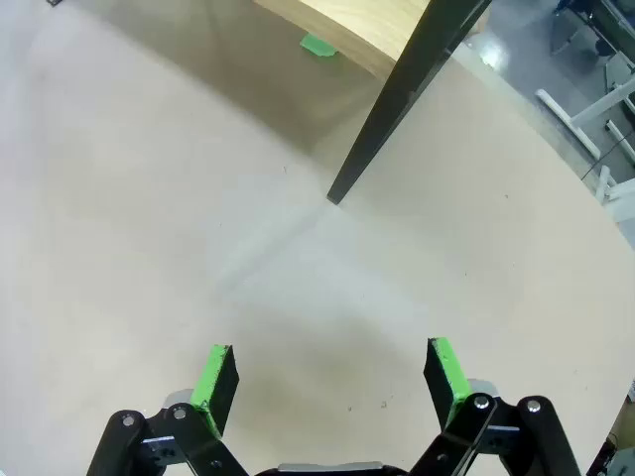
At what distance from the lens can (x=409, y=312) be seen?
0.866 feet

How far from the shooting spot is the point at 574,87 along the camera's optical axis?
4.581 feet

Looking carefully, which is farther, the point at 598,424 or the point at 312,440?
the point at 598,424

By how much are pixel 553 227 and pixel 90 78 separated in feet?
1.514

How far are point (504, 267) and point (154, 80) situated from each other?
34.5 cm

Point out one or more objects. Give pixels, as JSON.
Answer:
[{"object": "green scrap", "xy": [317, 45]}]

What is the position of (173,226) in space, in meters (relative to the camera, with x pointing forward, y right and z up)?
(0.251, -0.107, 0.015)

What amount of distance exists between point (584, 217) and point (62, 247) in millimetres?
493

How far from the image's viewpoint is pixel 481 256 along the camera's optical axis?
0.279m

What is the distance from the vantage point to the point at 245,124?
0.270m

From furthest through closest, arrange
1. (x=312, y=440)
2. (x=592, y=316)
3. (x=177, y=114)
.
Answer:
(x=592, y=316)
(x=177, y=114)
(x=312, y=440)

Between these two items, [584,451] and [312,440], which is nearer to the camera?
[312,440]

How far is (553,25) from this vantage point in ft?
4.823

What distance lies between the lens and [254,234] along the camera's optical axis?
10.17 inches

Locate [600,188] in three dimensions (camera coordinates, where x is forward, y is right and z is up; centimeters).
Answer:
(127.8, 131.5, 26.9)

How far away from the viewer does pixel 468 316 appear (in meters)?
0.270

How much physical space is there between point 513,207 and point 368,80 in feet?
0.568

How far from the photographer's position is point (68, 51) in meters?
0.261
